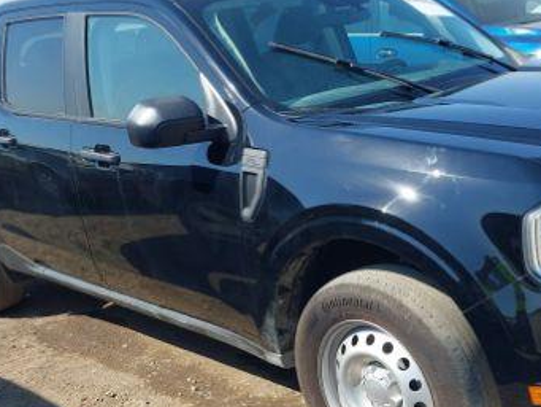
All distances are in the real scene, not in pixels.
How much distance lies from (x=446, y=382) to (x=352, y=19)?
184 centimetres

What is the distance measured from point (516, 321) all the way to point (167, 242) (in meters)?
1.65

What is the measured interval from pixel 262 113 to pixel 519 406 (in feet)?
4.63

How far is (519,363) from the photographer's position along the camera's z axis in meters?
2.46

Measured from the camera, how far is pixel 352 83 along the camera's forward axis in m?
3.34

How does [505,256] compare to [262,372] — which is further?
[262,372]

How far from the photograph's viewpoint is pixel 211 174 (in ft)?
10.7

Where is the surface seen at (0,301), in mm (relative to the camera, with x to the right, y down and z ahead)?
(-1678, 616, 5381)

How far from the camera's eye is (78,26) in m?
4.07

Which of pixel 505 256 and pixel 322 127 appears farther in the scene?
pixel 322 127

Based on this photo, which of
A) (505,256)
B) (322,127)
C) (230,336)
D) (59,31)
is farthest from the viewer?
(59,31)

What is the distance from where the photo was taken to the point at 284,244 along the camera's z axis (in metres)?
3.04

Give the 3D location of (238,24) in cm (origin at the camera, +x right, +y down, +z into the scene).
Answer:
(-13, -74, 350)

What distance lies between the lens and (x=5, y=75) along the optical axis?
4.69 meters

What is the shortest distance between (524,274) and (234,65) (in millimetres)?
1473

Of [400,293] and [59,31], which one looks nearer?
[400,293]

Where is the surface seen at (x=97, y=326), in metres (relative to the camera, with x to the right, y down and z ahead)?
(-1.04, 0.75, 5.12)

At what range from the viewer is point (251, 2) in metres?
3.64

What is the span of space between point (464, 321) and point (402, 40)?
1625 mm

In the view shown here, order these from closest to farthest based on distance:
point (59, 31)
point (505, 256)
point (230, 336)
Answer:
point (505, 256) → point (230, 336) → point (59, 31)

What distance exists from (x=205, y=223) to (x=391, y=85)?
930mm

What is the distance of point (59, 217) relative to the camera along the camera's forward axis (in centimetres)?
423

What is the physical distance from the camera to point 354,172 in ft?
9.12
